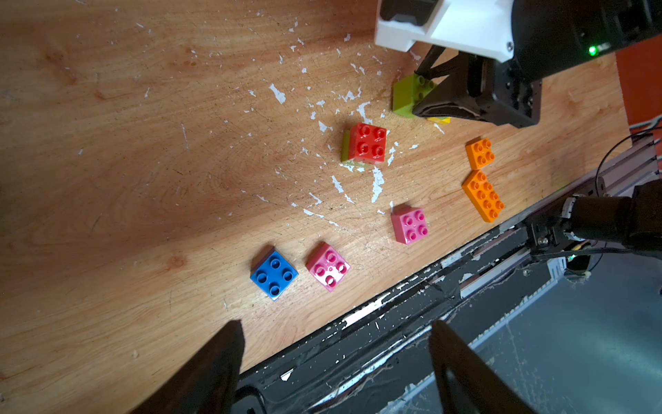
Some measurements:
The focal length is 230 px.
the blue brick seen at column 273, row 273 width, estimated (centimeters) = 3.3
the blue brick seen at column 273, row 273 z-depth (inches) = 8.4
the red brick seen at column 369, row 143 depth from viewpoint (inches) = 8.8
